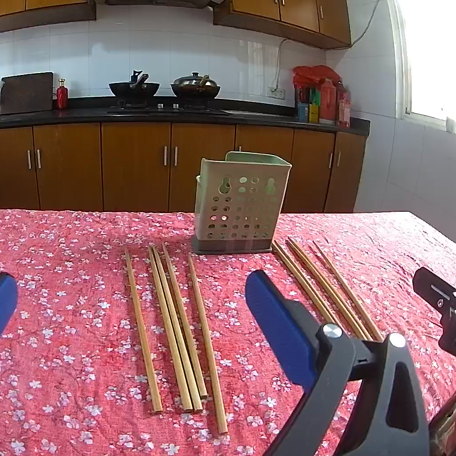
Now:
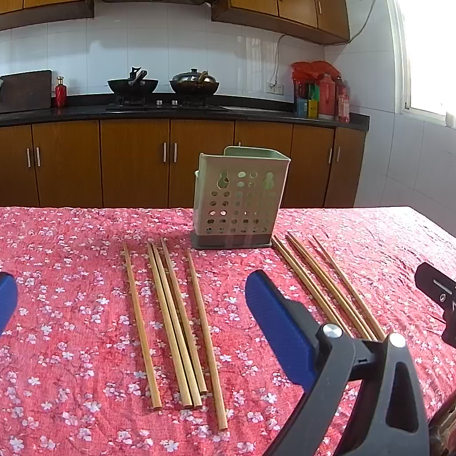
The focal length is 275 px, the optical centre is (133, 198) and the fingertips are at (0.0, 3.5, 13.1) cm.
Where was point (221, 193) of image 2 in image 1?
[222, 198]
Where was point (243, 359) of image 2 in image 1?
[243, 364]
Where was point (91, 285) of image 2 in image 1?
[93, 289]
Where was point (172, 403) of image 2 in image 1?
[172, 407]
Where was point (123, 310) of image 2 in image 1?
[124, 314]
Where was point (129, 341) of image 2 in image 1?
[130, 345]
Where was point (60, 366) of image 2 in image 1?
[61, 369]
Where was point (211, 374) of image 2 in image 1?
[211, 378]
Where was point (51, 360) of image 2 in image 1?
[52, 364]
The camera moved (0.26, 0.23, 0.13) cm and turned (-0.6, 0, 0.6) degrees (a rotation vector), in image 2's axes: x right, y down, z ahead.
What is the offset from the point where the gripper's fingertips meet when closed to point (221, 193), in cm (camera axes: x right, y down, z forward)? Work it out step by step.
In image 1: (222, 198)
Lens distortion: small
With the camera's turn undone = (222, 198) rotated by (0.6, 0, -0.6) degrees = (222, 194)
Disparity in x = 222 − 221 = 1 px, too small to triangulate
Depth ≈ 36.0 cm
Right of the camera ≈ 12.0 cm
Down from the camera ≈ -0.8 cm
Offset = (right, down, depth) − fingertips = (12.0, -0.8, 36.0) − (0.0, 3.5, 13.1) = (12.0, -4.3, 22.9) cm
Is that point where the fingertips would close? no
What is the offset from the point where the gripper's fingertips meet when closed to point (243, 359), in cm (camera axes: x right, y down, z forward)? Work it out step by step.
In image 1: (243, 364)
Lens distortion: too large to triangulate
Depth ≈ 20.7 cm
Right of the camera ≈ 10.2 cm
Down from the camera ≈ 14.9 cm
Offset = (right, down, depth) − fingertips = (10.2, 14.9, 20.7) − (0.0, 3.5, 13.1) = (10.2, 11.4, 7.6) cm
Is that point where the fingertips would close? no
